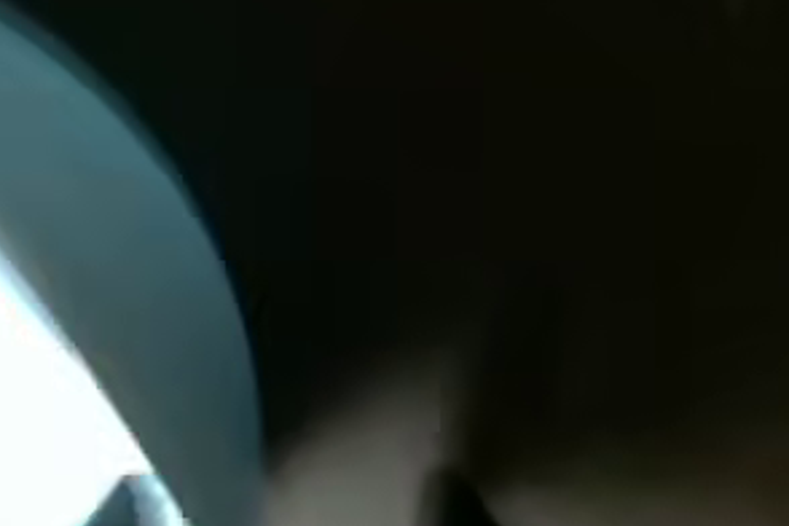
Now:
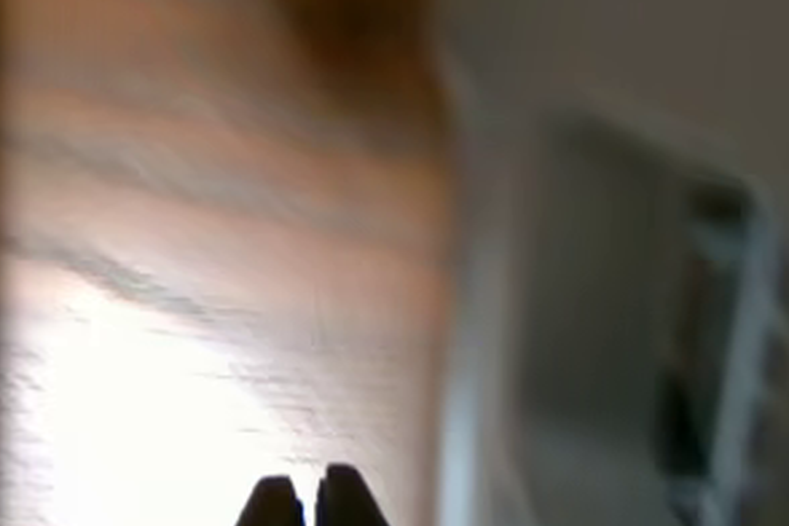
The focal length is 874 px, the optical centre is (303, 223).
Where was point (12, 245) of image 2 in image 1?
out of view
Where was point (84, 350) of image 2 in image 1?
out of view
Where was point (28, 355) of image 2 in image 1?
out of view
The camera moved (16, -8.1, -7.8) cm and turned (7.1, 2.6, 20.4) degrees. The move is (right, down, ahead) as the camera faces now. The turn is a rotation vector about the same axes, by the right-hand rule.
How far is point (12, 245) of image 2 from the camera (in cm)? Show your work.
Match in image 1: out of view, so can't triangulate
Depth by eye ≈ 14.6 cm
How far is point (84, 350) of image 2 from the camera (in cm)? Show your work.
Match in image 1: out of view, so can't triangulate
Depth by eye ≈ 15.1 cm
